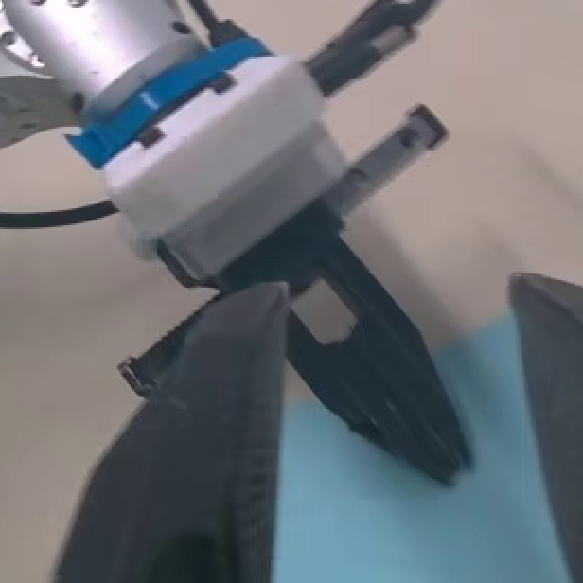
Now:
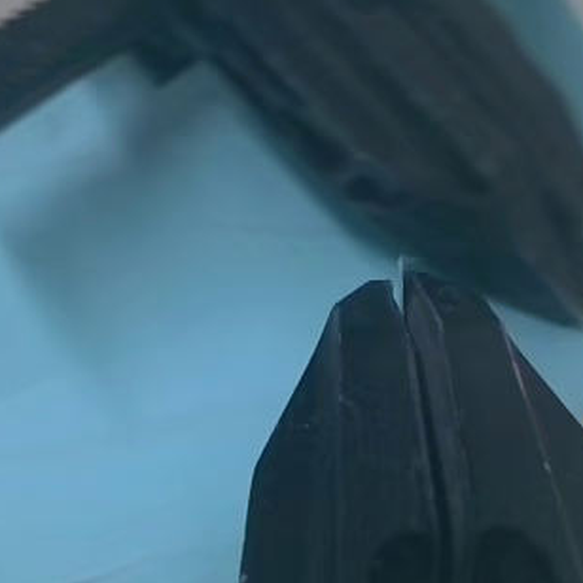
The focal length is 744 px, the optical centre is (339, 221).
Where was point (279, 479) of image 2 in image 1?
on the gripper
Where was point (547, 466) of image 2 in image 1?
on the gripper
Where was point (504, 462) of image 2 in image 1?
on the gripper
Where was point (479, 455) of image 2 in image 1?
on the gripper
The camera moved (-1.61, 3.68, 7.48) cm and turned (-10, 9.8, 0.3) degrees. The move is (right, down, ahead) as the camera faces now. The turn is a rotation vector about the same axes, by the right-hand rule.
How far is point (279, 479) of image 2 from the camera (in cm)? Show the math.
In image 1: it moves with the camera, so can't triangulate
Depth by eye ≈ 6.3 cm
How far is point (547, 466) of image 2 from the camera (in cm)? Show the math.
In image 1: it moves with the camera, so can't triangulate
Depth by eye ≈ 6.2 cm
